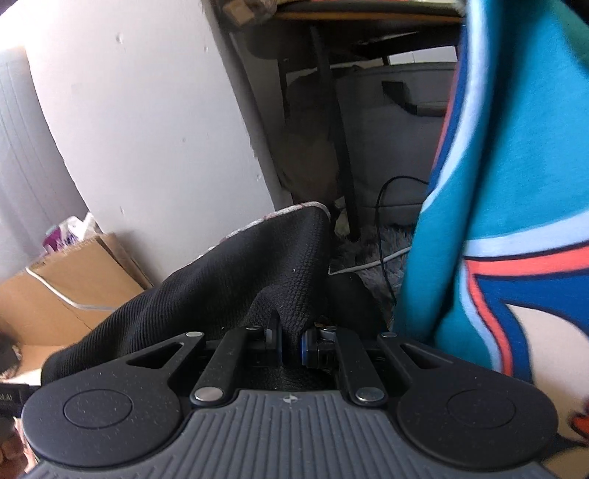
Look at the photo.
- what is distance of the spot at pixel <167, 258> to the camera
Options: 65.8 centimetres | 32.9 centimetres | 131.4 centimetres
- 32.9 centimetres
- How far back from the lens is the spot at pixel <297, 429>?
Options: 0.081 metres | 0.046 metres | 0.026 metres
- 0.046 metres
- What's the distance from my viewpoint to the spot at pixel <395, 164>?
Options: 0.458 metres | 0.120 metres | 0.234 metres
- 0.458 metres
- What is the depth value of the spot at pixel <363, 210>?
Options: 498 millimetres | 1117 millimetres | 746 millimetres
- 498 millimetres
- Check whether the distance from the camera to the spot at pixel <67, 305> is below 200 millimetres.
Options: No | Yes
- No
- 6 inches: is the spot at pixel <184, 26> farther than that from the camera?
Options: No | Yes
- Yes
